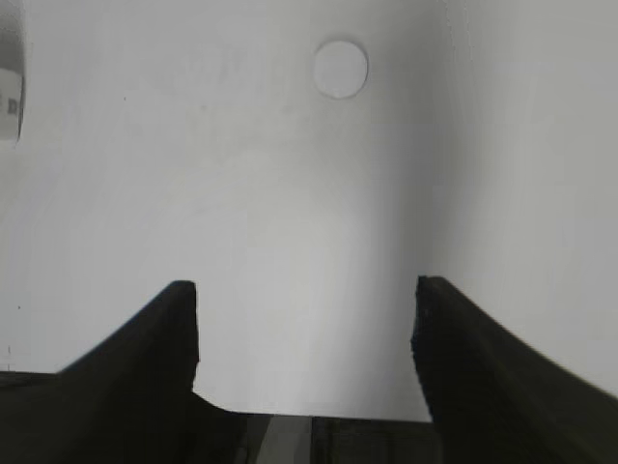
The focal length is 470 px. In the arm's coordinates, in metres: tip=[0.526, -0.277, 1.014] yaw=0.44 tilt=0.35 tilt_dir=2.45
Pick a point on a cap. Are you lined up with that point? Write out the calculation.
Cap: at (340, 69)
Going straight down, the gripper lands at: (348, 214)
Offset right in the picture ~ -0.007 m
Offset up in the picture ~ 0.103 m
Picture right, in the arm's axes = (cos(yaw), sin(yaw)) = (cos(0.44), sin(0.44)) = (0.905, 0.426)
Picture up, in the arm's axes = (-sin(yaw), cos(yaw)) = (-0.426, 0.905)
Move = offset right * picture right + offset up * picture up = -0.007 * (0.905, 0.426) + 0.103 * (-0.426, 0.905) = (-0.050, 0.090) m
Target = tip + move = (0.526, -0.277) + (-0.050, 0.090) = (0.476, -0.187) m
Length of the move = sqrt((-0.050)**2 + 0.090**2) = 0.103 m
Lined up (within 0.02 m)? 0.103 >= 0.02, so no
